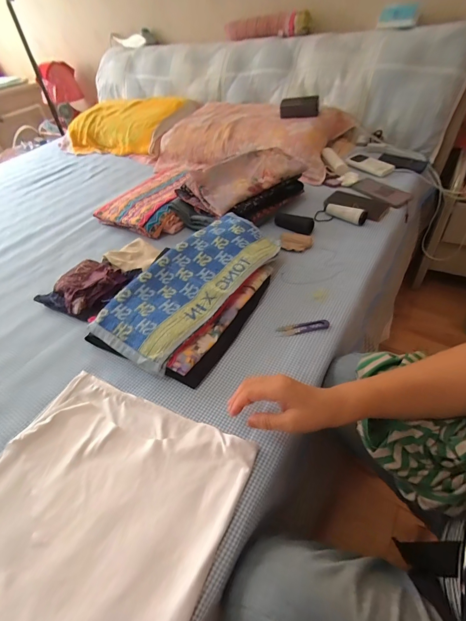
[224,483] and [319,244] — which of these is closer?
[224,483]

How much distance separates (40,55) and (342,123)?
2112mm

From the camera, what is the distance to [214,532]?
356mm

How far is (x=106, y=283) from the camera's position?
629mm

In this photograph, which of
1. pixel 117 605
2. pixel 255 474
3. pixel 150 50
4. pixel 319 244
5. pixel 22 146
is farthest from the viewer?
pixel 22 146

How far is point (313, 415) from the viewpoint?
359 mm

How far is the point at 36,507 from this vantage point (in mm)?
389

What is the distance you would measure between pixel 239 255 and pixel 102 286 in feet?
0.960

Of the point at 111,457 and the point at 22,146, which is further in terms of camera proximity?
the point at 22,146

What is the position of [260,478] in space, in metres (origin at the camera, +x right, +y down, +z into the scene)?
(0.037, 0.231, 0.414)

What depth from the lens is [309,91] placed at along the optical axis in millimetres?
1132

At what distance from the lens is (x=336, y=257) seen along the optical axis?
72.2 cm

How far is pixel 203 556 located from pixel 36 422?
1.026ft

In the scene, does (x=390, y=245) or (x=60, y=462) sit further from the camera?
(x=390, y=245)

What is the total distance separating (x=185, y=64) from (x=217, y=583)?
5.847ft

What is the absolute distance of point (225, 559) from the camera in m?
0.352

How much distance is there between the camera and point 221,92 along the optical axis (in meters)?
1.365

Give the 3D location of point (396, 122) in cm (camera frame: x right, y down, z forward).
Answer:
(57.3, -66.2, 105.7)

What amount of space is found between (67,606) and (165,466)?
0.161m

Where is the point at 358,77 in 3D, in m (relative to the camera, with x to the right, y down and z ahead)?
(0.433, -0.803, 1.036)

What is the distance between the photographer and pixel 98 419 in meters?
0.467

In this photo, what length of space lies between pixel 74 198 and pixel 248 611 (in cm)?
120.8

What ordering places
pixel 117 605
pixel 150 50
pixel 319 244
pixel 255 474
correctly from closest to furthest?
pixel 117 605 → pixel 255 474 → pixel 319 244 → pixel 150 50
